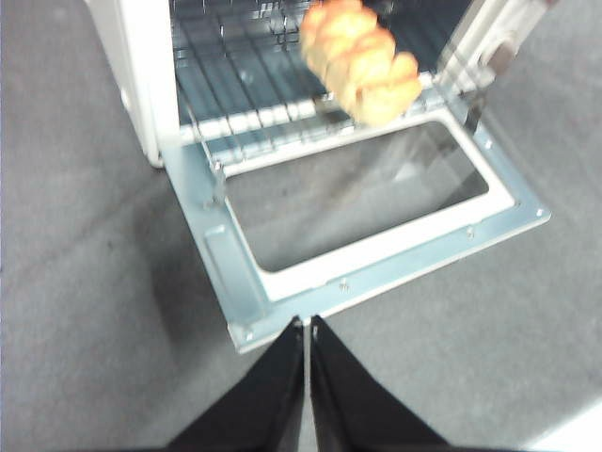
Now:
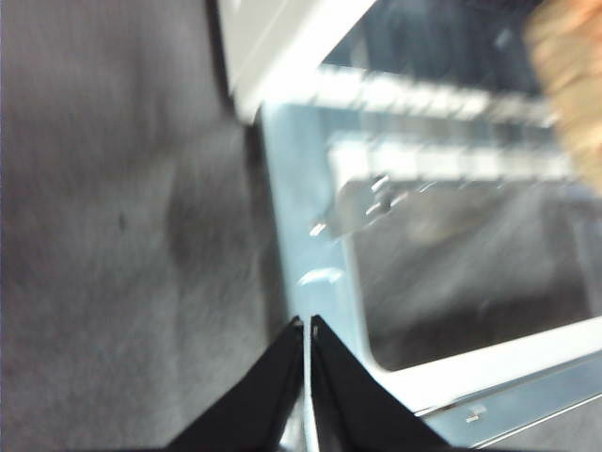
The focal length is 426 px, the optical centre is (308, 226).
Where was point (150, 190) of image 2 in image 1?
[122, 225]
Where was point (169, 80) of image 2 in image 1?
[120, 164]
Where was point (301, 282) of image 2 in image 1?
[204, 238]
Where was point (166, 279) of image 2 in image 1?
[142, 268]
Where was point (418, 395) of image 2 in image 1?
[297, 283]
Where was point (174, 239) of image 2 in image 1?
[142, 246]
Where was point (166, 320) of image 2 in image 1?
[147, 289]
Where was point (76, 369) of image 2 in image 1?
[102, 324]
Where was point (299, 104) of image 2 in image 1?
[185, 149]
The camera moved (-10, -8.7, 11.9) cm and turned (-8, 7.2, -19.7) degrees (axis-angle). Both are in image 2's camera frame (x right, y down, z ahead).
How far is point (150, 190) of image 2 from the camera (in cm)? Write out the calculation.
Match in image 1: (122, 225)
Lens distortion: small
Without the rotation = (122, 225) rotated by (8, -7.2, 19.7) degrees = (73, 86)
Parallax in y = 86 - 190 = -104 px
Pixels from centre = 86 - 226 = -140 px
Depth = (focal length × move down - pixels from centre × move ahead) / parallax = (426 × (-8.7) - (-140) × 11.9) / (-104) = (-3706.2 - (-1666)) / (-104) = -2040.2 / (-104) = 19.6 cm
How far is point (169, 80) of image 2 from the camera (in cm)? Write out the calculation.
Match in image 1: (120, 164)
Lens distortion: small
Without the rotation = (120, 164) rotated by (8, -7.2, 19.7) degrees = (90, 19)
Parallax in x = 90 - 169 = -79 px
Pixels from centre = 90 - 308 = -218 px
Depth = (focal length × move right - pixels from centre × move ahead) / parallax = (426 × (-10) - (-218) × 11.9) / (-79) = (-4260 - (-2594.2)) / (-79) = -1665.8 / (-79) = 21.1 cm
